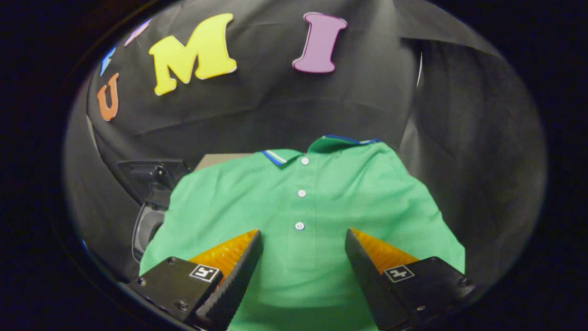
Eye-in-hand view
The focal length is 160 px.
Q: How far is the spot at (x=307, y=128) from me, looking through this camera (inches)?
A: 24.1 inches
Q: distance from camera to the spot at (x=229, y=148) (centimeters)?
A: 65.2 centimeters
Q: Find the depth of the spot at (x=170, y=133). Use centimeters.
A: 55.4 centimeters
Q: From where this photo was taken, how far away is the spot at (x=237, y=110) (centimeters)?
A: 53.6 centimeters
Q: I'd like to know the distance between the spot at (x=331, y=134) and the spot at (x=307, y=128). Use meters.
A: 0.096 meters
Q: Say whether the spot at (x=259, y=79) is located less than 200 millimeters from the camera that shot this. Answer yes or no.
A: no
